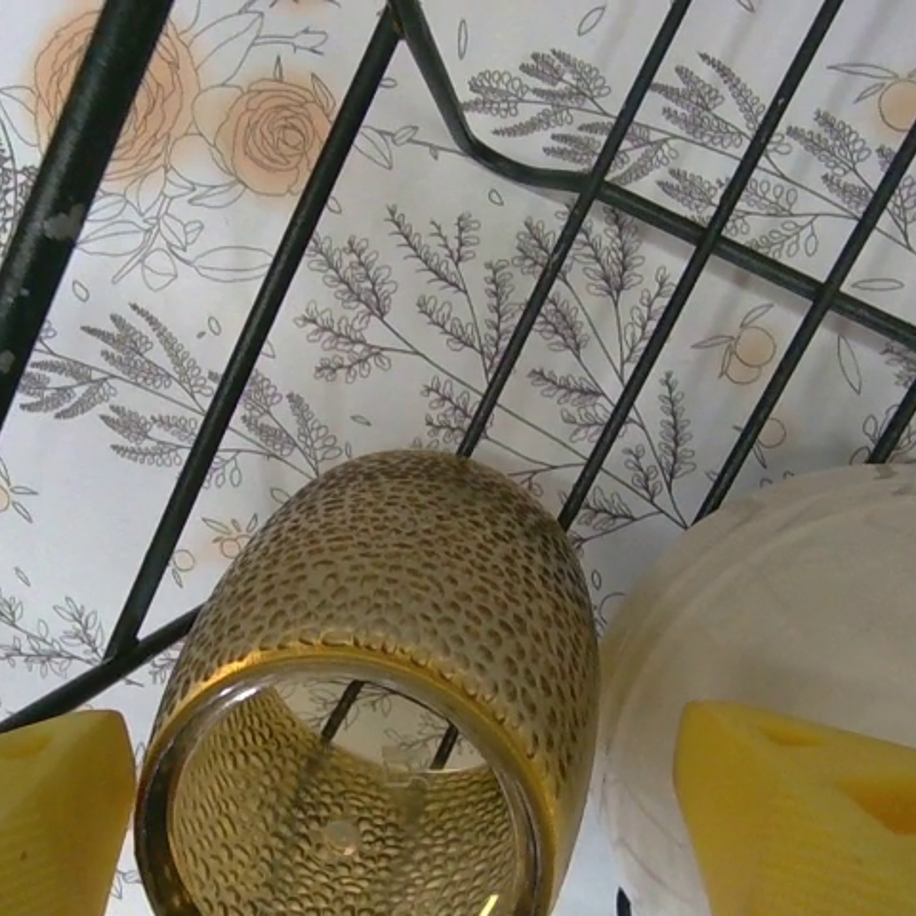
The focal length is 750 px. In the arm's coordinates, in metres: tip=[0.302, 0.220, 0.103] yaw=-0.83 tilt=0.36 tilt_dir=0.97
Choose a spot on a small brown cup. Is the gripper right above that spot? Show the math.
Small brown cup: at (407, 632)
Where the gripper would land: (429, 569)
Error right in the picture ≈ 0.001 m
Error up in the picture ≈ 0.015 m (measured parallel to the ground, though from here the point appears below the landing spot)
Picture right, in the arm's axes = (cos(yaw), sin(yaw)) = (cos(-0.83), sin(-0.83)) = (0.675, -0.738)
Picture up, in the arm's axes = (-sin(yaw), cos(yaw)) = (0.738, 0.675)
Move = error right · picture right + error up · picture up = 0.001 · (0.675, -0.738) + 0.015 · (0.738, 0.675) = (0.012, 0.009) m
New position = tip + move = (0.302, 0.220) + (0.012, 0.009) = (0.314, 0.229) m
Length of the move = √(0.012² + 0.009²) = 0.015 m
Lined up (within 0.02 m)? 0.015 < 0.02, so yes
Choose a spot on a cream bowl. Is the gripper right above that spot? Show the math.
Cream bowl: at (811, 609)
Where the gripper would land: (429, 569)
Error right in the picture ≈ 0.063 m
Error up in the picture ≈ 0.008 m (measured parallel to the ground, though from here the point appears below the landing spot)
Picture right, in the arm's axes = (cos(yaw), sin(yaw)) = (cos(-0.83), sin(-0.83)) = (0.675, -0.738)
Picture up, in the arm's axes = (-sin(yaw), cos(yaw)) = (0.738, 0.675)
Move = error right · picture right + error up · picture up = 0.063 · (0.675, -0.738) + 0.008 · (0.738, 0.675) = (0.048, -0.041) m
New position = tip + move = (0.302, 0.220) + (0.048, -0.041) = (0.350, 0.179) m
Length of the move = √(0.048² + (-0.041)²) = 0.063 m
Lined up (within 0.02 m)? 0.063 ≥ 0.02, so no
